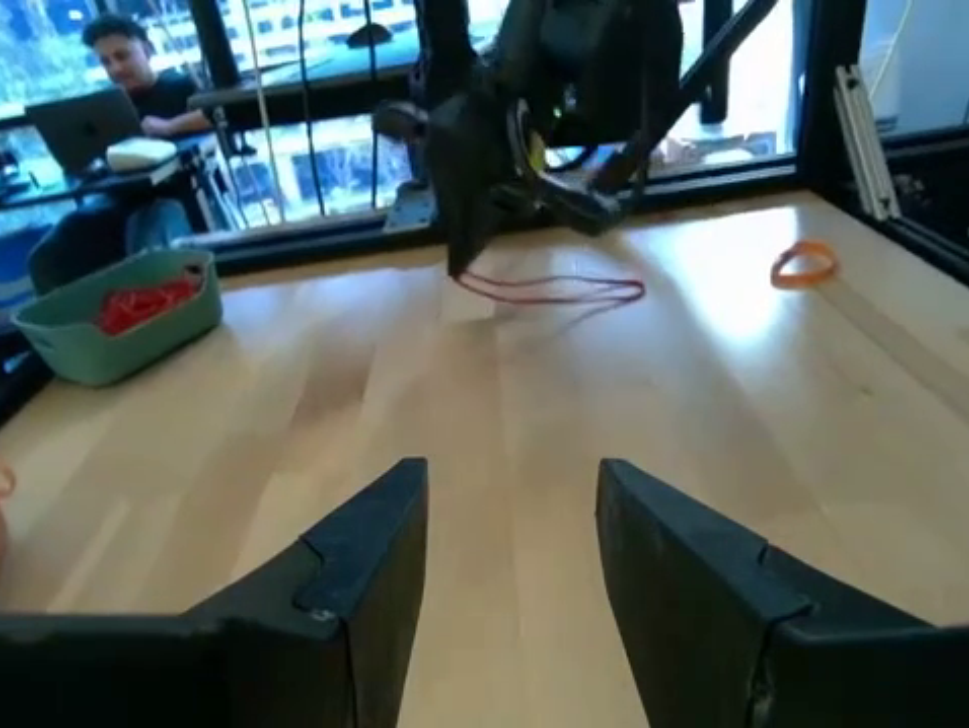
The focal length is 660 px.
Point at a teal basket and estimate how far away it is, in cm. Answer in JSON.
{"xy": [94, 357], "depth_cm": 49.5}
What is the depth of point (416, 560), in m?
0.089
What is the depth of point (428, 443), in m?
0.383
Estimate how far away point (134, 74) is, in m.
2.037
